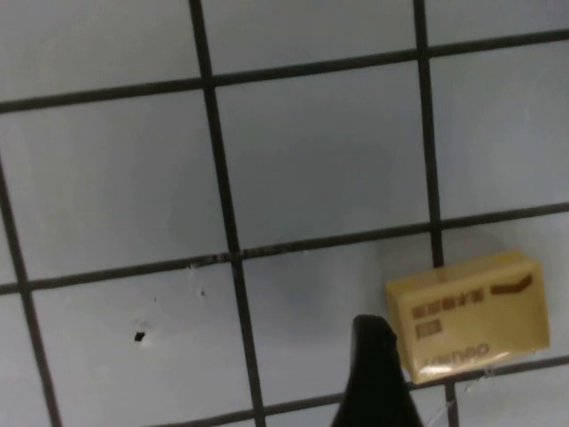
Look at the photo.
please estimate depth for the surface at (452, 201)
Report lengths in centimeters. 14.7
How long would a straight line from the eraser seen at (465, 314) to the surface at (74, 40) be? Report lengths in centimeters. 11.8
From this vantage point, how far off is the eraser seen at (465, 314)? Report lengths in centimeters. 13.7
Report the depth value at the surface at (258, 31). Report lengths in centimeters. 13.4
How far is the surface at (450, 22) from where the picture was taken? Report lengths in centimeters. 13.8
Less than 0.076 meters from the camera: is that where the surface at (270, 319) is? No.
